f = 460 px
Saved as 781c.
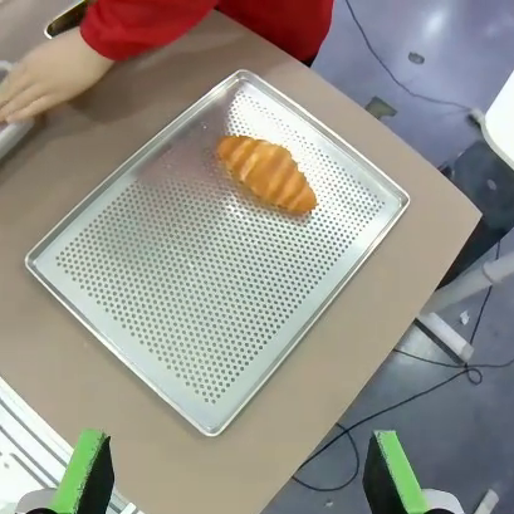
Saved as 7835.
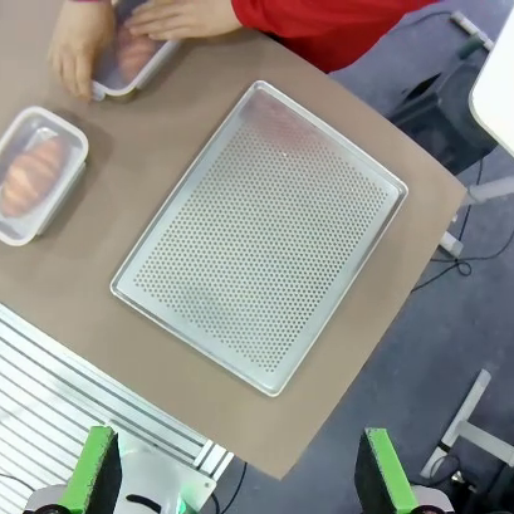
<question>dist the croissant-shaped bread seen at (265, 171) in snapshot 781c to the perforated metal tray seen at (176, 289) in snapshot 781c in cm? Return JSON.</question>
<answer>{"answer_cm": 17.5}</answer>
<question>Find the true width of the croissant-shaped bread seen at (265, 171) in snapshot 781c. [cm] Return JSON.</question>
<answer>{"answer_cm": 7.0}</answer>
